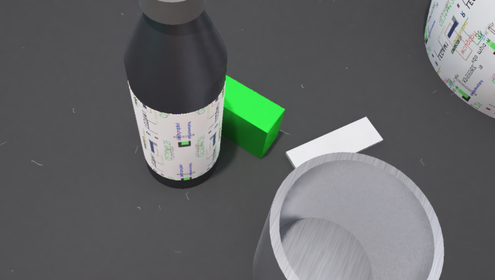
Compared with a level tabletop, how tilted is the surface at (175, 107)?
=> 90°
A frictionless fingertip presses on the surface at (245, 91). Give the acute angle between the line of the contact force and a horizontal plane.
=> 90°
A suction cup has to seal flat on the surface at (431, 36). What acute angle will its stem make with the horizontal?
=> 15°
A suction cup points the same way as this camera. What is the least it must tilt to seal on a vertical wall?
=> 60°
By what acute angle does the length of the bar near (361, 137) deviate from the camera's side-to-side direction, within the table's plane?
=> 28°
